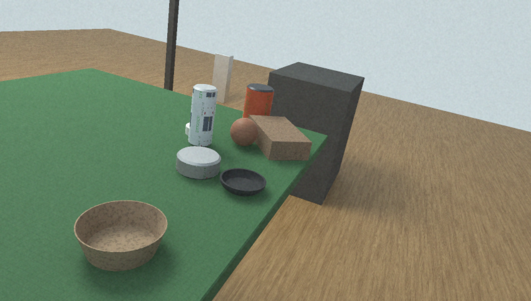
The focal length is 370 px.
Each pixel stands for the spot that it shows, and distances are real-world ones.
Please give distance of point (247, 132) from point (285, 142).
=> 9 centimeters
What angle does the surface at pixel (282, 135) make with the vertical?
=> 90 degrees
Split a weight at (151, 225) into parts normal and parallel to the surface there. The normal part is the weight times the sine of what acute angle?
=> 17 degrees
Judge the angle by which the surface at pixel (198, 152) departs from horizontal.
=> 0 degrees
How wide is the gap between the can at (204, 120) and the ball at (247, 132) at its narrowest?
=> 4 centimeters
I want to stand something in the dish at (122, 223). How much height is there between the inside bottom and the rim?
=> 3 centimeters
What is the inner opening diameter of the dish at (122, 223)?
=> 11 centimeters
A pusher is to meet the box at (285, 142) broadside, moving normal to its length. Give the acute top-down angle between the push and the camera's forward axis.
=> 71 degrees
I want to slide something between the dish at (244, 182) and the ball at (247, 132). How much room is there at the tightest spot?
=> 13 centimeters
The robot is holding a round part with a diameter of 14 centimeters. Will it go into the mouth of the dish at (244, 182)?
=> No
